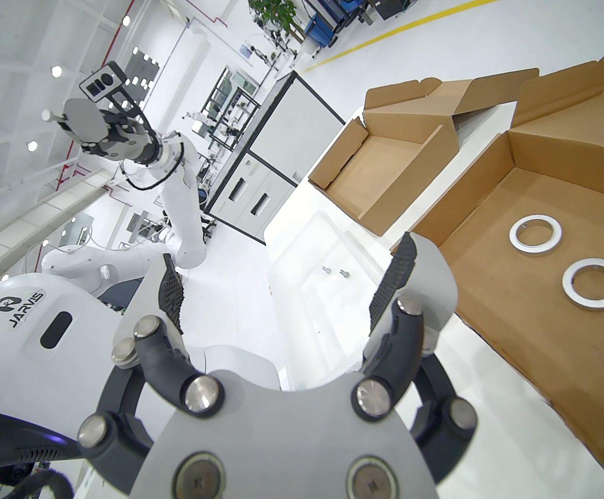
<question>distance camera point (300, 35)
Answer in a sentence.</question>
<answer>Point (300, 35) sits 432.8 centimetres from the camera.</answer>
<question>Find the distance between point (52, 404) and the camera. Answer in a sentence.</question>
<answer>Point (52, 404) is at a depth of 29.2 centimetres.</answer>
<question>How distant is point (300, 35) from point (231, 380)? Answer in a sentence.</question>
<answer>The Euclidean distance from point (231, 380) to point (300, 35) measures 600.2 centimetres.</answer>
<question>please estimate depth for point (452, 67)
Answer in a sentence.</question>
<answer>The range from the camera to point (452, 67) is 148.3 centimetres.</answer>
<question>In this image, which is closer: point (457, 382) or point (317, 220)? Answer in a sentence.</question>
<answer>The nearer to the camera, of point (457, 382) and point (317, 220), is point (457, 382).</answer>
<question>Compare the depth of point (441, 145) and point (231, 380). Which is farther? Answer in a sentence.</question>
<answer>Measured from the camera, the farther of point (441, 145) and point (231, 380) is point (441, 145).</answer>
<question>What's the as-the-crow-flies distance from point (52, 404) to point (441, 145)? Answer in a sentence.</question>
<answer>The real-world distance between point (52, 404) and point (441, 145) is approximately 72.7 centimetres.</answer>
